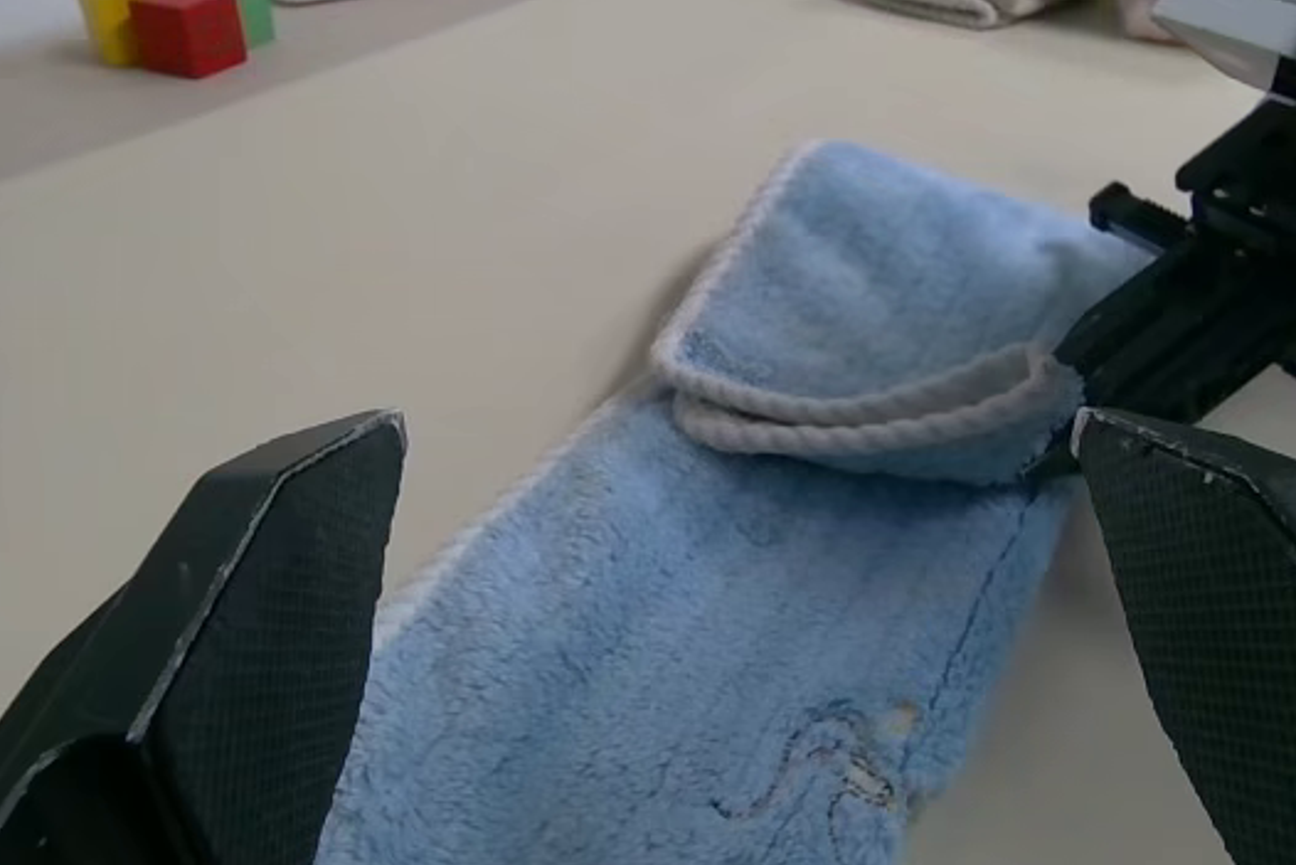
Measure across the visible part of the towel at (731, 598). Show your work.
Physical span ≈ 11.3 cm
Endpoints: (487, 517), (990, 684)
Span in pixels = √((990 - 487)² + (684 - 517)²) = 530 px
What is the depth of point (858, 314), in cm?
28.9
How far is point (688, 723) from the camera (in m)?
0.18
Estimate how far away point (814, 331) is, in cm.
28.5
